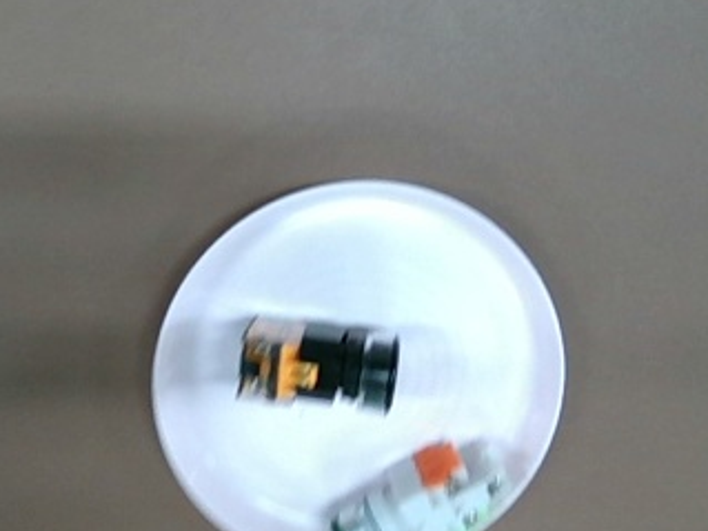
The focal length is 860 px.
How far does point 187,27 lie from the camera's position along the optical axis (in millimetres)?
360

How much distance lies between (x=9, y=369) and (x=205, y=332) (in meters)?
0.093

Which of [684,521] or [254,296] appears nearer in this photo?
[254,296]

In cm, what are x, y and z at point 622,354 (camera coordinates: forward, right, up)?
(41.4, 12.7, -4.2)

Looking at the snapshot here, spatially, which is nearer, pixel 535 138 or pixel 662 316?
pixel 535 138

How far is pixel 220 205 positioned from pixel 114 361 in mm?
88

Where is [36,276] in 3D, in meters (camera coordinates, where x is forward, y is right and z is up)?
(0.377, -0.142, -0.005)

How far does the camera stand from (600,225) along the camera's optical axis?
398 mm

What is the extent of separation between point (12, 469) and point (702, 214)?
34.3cm

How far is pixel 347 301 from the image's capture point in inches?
15.38

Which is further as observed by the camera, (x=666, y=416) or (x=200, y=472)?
(x=666, y=416)

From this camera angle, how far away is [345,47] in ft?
1.210

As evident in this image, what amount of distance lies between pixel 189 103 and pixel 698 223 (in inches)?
9.31

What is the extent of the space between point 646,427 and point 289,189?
0.685 ft

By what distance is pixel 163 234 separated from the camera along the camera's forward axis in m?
0.379

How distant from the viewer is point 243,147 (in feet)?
1.228

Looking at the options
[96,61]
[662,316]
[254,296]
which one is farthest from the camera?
[662,316]

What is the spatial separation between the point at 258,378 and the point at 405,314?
7.6cm

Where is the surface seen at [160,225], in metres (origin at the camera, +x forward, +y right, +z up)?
(0.378, -0.086, 0.018)

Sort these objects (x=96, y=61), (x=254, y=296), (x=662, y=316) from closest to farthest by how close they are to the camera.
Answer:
(x=96, y=61) → (x=254, y=296) → (x=662, y=316)

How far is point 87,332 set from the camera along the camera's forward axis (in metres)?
0.385

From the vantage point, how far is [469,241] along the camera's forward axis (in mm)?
386

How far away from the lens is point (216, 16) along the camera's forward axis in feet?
1.183
